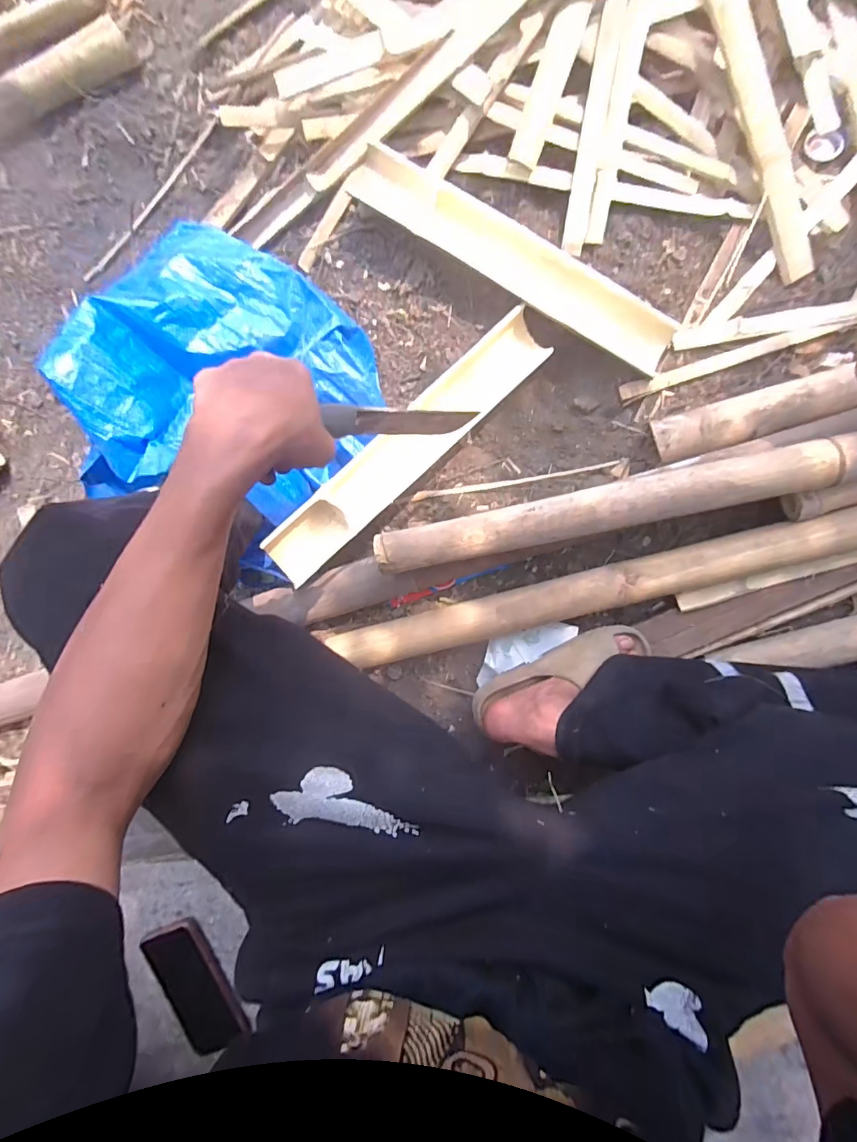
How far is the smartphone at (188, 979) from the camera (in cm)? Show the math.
Opposite edges: (164, 928), (227, 1047)
Physical size across the view ≈ 15.5 cm
Size in pixels = √((227 - 164)² + (1047 - 928)²) = 135 px
Focal length ≈ 480 px
Depth = focal length × physical size / size in pixels = 480 × 15.5 / 135 = 55.1 cm
